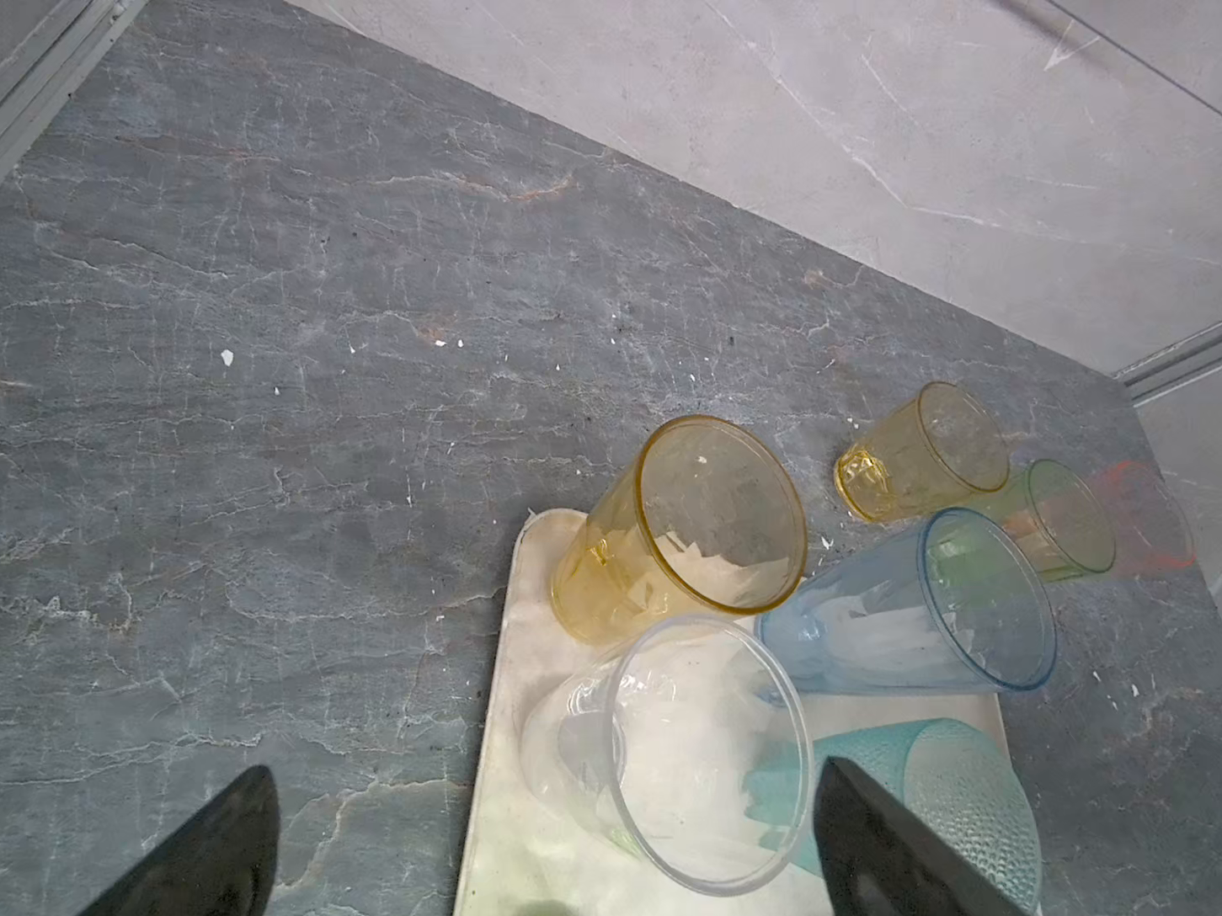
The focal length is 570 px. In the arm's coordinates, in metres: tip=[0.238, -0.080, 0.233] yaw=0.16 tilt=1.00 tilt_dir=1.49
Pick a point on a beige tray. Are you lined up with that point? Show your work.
Beige tray: at (537, 868)
Where the gripper would land if it went straight down: (397, 803)
Gap right in the picture: about 0.073 m
Gap up in the picture: about -0.028 m
Picture right, in the arm's axes = (cos(yaw), sin(yaw)) = (cos(0.16), sin(0.16)) = (0.987, 0.159)
Picture up, in the arm's axes = (-sin(yaw), cos(yaw)) = (-0.159, 0.987)
Move = gap right * picture right + gap up * picture up = 0.073 * (0.987, 0.159) + (-0.028) * (-0.159, 0.987) = (0.077, -0.016) m
New position = tip + move = (0.238, -0.080) + (0.077, -0.016) = (0.315, -0.096) m
Distance to move = sqrt(0.077^2 + (-0.016)^2) = 0.079 m
Lined up (within 0.02 m)? 0.079 >= 0.02, so no
